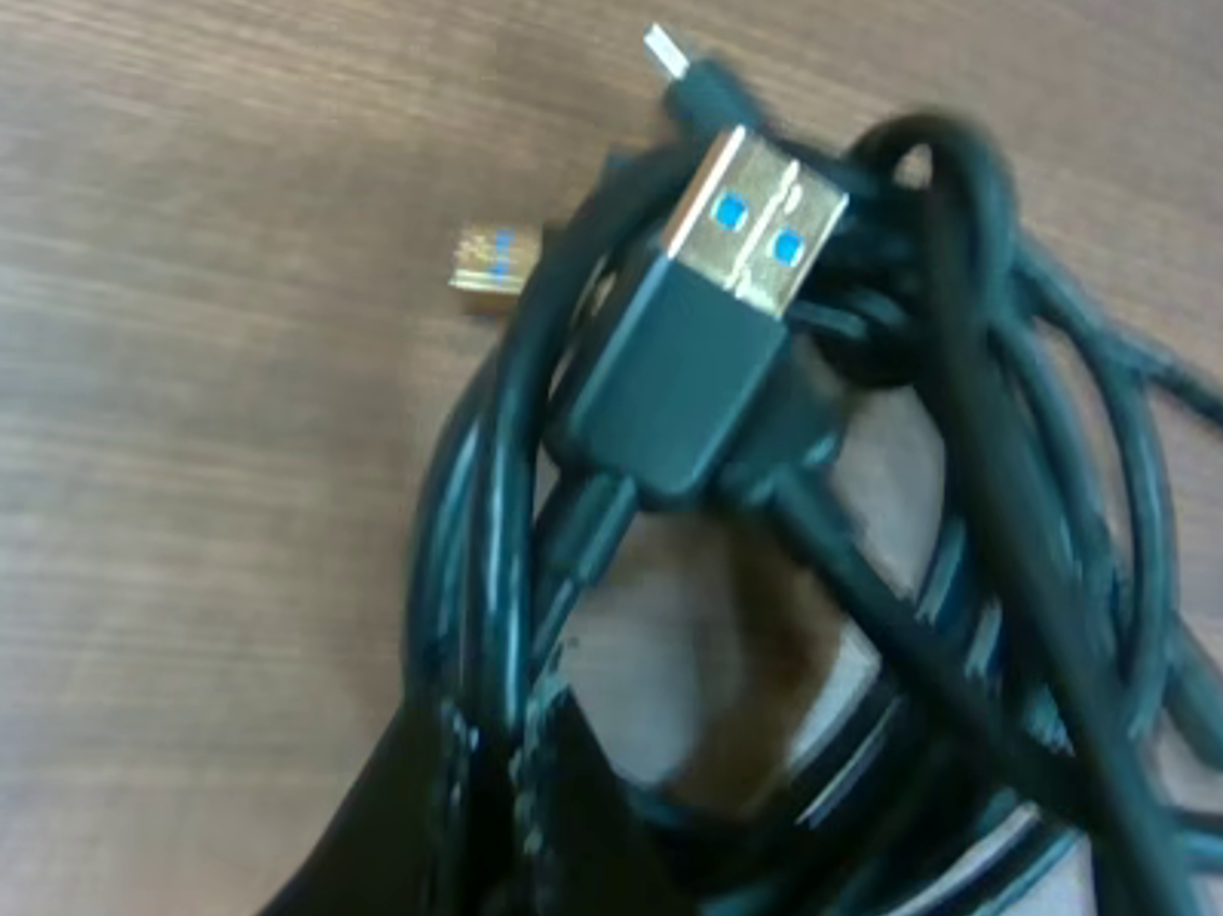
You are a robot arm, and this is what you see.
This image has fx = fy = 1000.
Q: The USB plug located at x=685, y=341 is how far from the camera in millimeters? Digits only.
A: 112
Q: Before I do anything, I need to know how wide the USB plug located at x=685, y=341 is. (in millimeters) Digits only.
A: 21
Q: The length of the USB plug located at x=685, y=341 is what in millimeters? Digits only.
A: 43
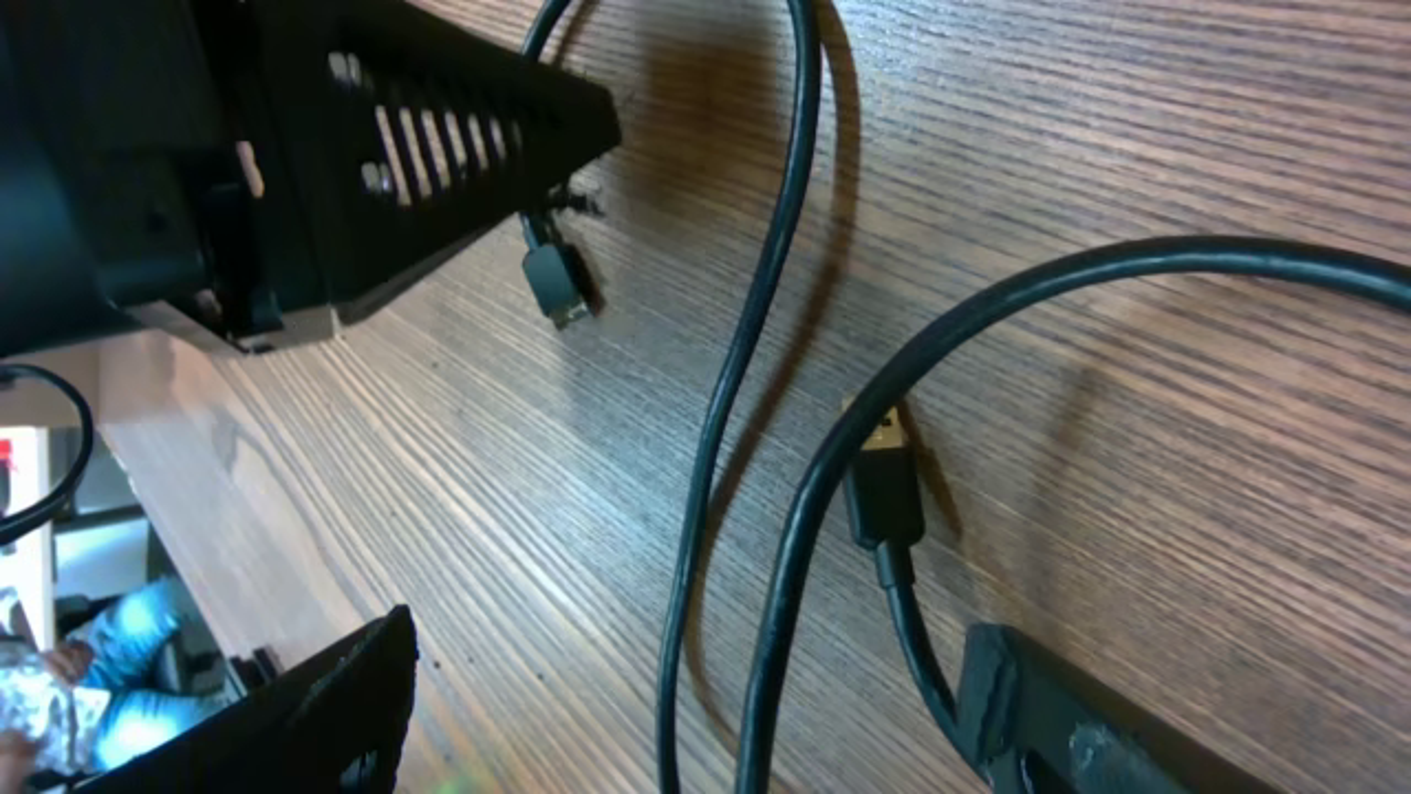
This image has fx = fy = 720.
Q: The black USB plug located at x=878, y=484 is how far from the camera in millimeters? Digits only.
A: 149
Q: Before I do anything, I need to know how wide the black USB plug located at x=878, y=484 is. (in millimeters) Digits only.
A: 15
Q: The length of the black USB plug located at x=878, y=484 is what in millimeters? Digits only.
A: 32
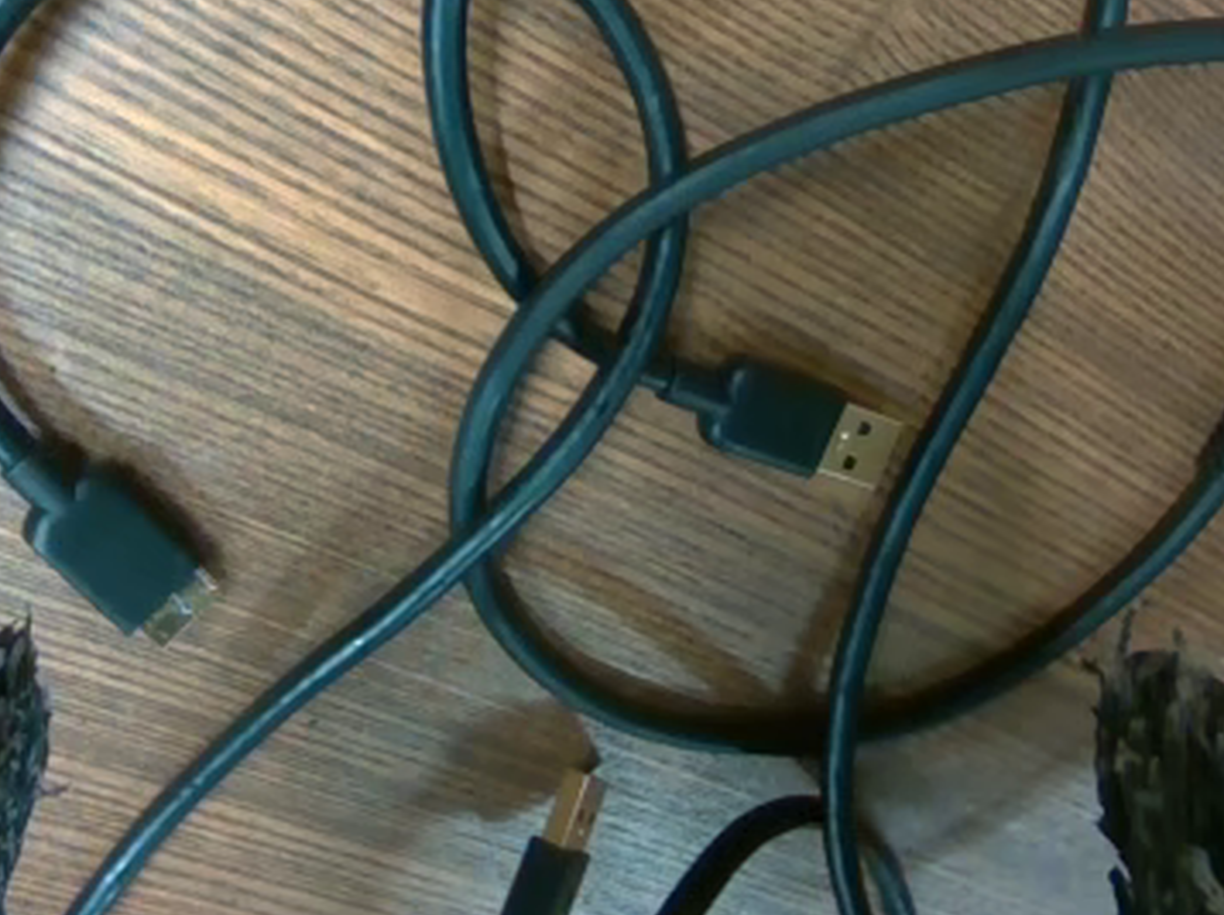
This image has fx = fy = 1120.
Q: The black USB plug located at x=108, y=543 is how far from the camera in millimeters? Digits only.
A: 155
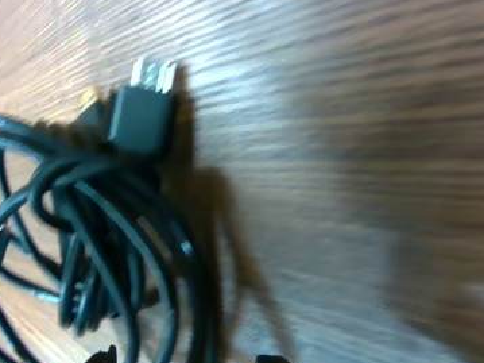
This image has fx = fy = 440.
Q: The plug located at x=146, y=103 is how far from the camera in millimeters? Digits only.
A: 151
